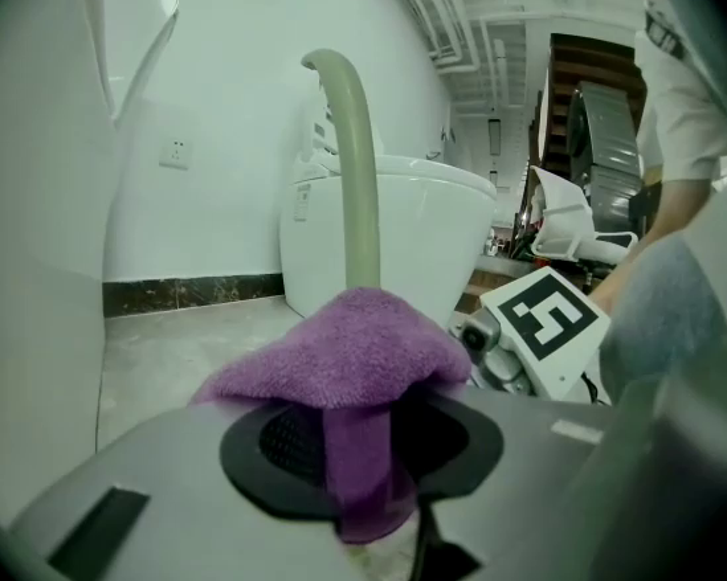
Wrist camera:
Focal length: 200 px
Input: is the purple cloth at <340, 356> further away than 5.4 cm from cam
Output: yes
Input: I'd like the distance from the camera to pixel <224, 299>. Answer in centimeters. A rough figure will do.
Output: Somewhere near 57 cm.
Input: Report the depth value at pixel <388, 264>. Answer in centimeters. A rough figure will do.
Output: The depth is 44 cm.
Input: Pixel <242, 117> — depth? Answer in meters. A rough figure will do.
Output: 0.42 m, roughly.
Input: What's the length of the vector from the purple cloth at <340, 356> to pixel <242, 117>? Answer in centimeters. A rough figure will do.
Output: 75 cm
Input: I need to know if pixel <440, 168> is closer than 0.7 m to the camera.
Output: yes
